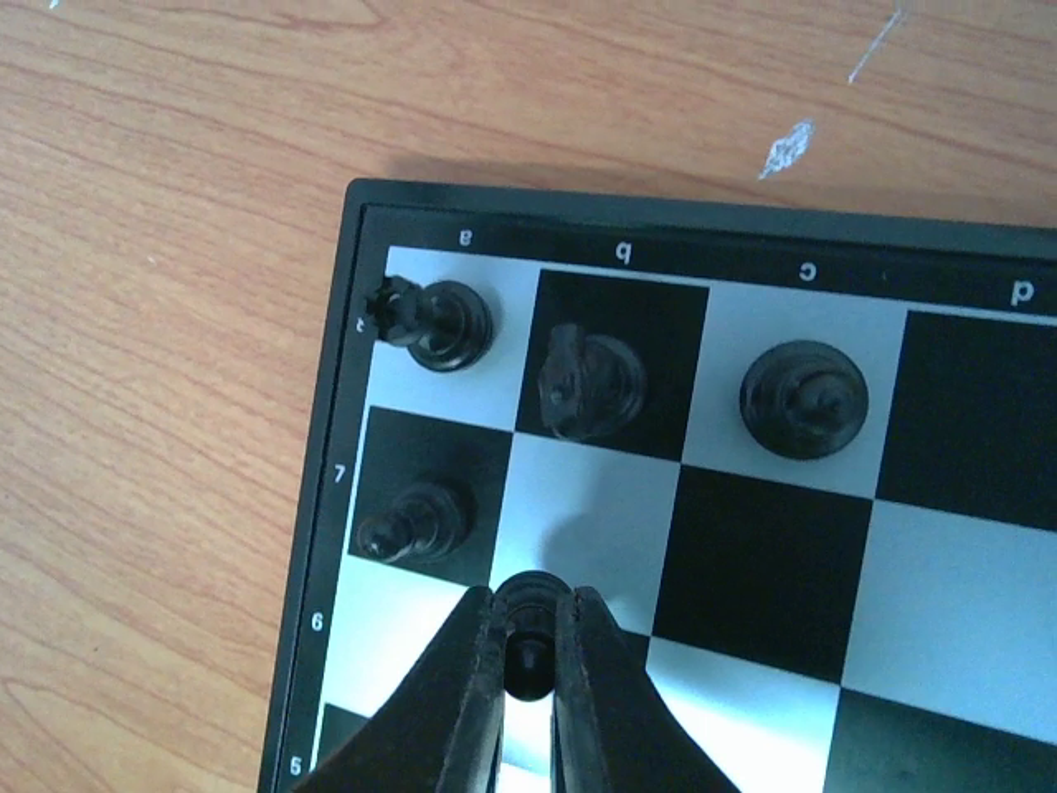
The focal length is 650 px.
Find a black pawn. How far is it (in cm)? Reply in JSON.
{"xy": [805, 400], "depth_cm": 8.4}
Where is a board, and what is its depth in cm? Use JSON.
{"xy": [838, 618], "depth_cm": 10.7}
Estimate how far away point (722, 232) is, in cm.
11.3
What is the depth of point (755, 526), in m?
0.111
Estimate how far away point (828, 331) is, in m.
0.108
